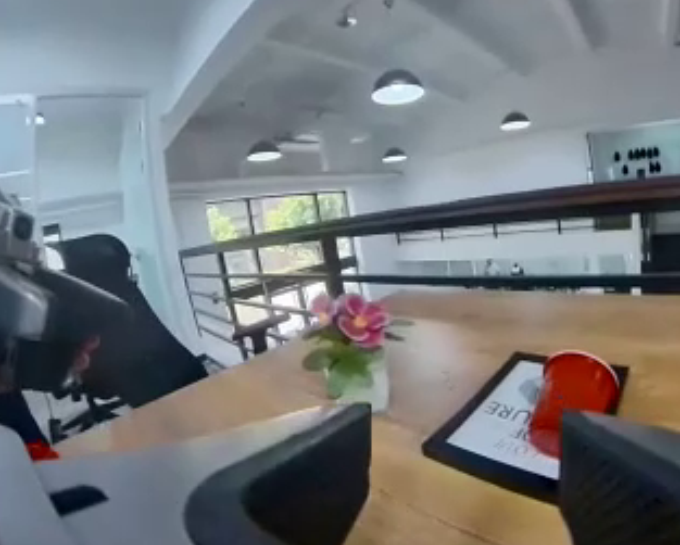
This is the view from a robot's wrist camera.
[request] Depth-wise, which is further back, the surface at (x=420, y=326) or the surface at (x=479, y=333)?
[reply] The surface at (x=420, y=326).
[request] What's the camera depth reading for the surface at (x=657, y=350)?
[reply] 28.3 centimetres.
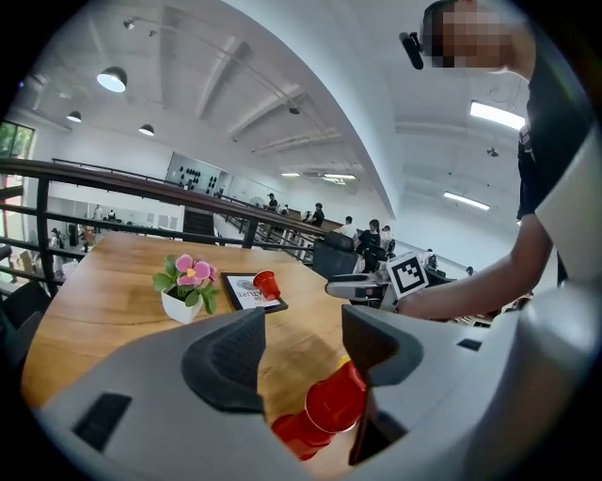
[request] Depth-wise, which is further back, the surface at (x=324, y=107) or the surface at (x=259, y=167)?
[reply] The surface at (x=259, y=167).
[request] What's the camera depth reading for the surface at (x=220, y=136)?
[reply] 411.2 centimetres.
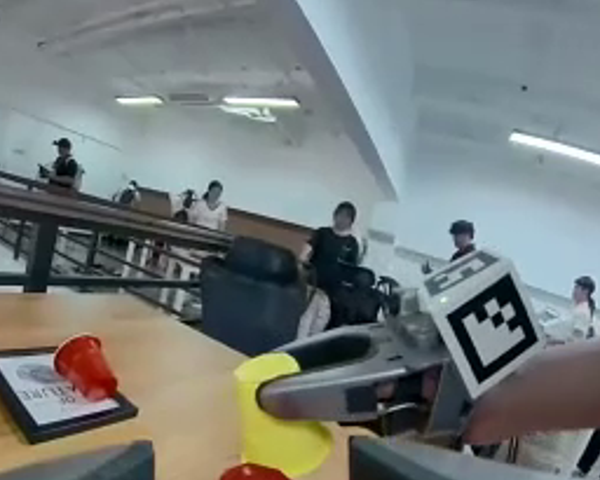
[request] Depth-wise, which is further back, the surface at (x=434, y=333) or the surface at (x=385, y=284)?
[reply] The surface at (x=385, y=284).
[request] What's the camera depth reading for the surface at (x=469, y=22)?
[reply] 276.1 centimetres.
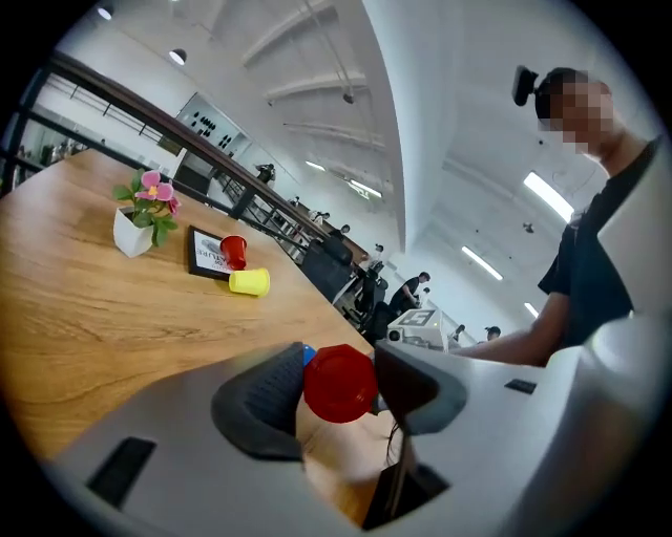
[request] Depth-wise, which is further back, the surface at (x=428, y=141) or the surface at (x=391, y=192)?
[reply] The surface at (x=391, y=192).
[request] What's the camera depth reading for the surface at (x=434, y=198)?
[reply] 303.0 centimetres.
